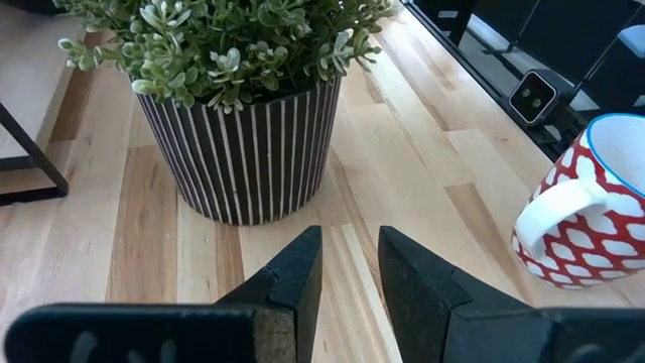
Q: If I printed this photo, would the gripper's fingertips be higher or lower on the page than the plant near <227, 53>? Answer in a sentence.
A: In the photo, the gripper's fingertips appear lower than the plant near <227, 53>.
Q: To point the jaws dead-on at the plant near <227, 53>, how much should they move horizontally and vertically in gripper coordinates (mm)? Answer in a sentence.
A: To line the gripper up with the plant near <227, 53> in its own frame, it should move 52 mm to the left and 60 mm up.
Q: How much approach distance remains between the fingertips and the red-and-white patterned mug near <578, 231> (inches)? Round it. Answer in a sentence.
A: The remaining forward travel before the fingers are even with the red-and-white patterned mug near <578, 231> is 3 in.
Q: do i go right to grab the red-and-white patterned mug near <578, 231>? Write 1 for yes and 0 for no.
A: 1
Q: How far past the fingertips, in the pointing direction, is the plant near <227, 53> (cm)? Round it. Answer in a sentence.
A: Ignoring sideways offset, the plant near <227, 53> is ahead of the fingertips along the gripper's axis by 5 cm.
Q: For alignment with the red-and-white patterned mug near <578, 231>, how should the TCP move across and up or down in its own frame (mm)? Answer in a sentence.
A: Aligning the claw with the red-and-white patterned mug near <578, 231> in the gripper frame takes 143 mm to the right and 38 mm down.
